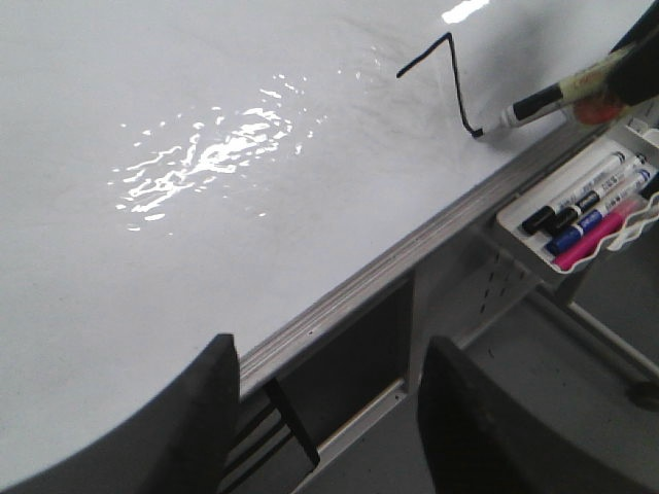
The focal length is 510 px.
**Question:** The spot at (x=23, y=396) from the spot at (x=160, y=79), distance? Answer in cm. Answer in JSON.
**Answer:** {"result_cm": 16.0}

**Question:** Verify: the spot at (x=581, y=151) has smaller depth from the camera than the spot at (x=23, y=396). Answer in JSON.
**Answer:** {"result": false}

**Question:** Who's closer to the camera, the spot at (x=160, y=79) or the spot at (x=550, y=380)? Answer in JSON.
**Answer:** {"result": "spot at (x=160, y=79)"}

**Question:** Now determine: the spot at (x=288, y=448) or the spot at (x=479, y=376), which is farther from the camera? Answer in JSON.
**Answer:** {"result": "spot at (x=288, y=448)"}

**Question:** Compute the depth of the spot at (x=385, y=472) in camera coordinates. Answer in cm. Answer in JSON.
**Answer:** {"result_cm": 100.6}

